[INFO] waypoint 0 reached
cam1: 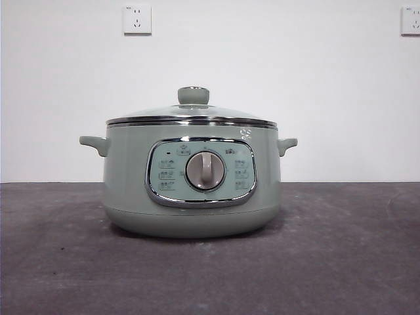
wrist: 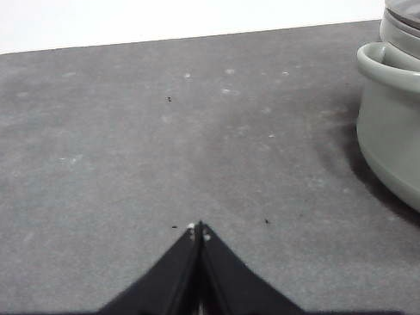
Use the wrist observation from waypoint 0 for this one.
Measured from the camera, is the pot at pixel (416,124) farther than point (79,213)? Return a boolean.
False

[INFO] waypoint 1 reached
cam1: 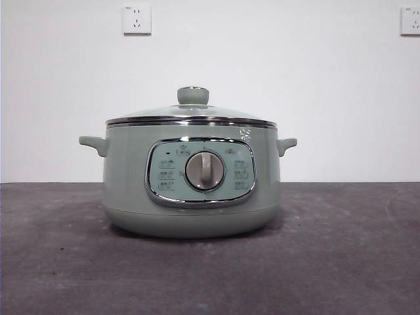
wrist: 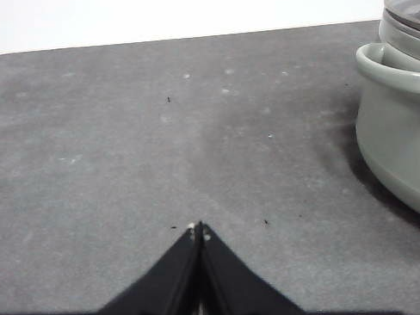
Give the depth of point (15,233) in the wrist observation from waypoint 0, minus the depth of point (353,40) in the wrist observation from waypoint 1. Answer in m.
-0.367 meters

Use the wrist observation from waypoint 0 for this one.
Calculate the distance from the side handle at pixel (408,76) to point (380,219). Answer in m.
0.123 meters

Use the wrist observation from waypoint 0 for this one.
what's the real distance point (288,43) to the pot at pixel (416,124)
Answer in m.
0.467 meters

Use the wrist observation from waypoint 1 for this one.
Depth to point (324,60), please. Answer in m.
0.614 meters

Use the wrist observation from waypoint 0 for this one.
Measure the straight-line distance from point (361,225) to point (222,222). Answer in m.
0.106 meters

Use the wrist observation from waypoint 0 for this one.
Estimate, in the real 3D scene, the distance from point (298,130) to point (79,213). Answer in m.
0.245 meters

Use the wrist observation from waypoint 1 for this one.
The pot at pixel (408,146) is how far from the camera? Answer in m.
0.273 meters

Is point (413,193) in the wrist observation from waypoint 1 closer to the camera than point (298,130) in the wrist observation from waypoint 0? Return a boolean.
True

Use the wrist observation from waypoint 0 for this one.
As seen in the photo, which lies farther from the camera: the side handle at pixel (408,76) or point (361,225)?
Point (361,225)

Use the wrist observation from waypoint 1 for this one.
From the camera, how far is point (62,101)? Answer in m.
0.542 meters

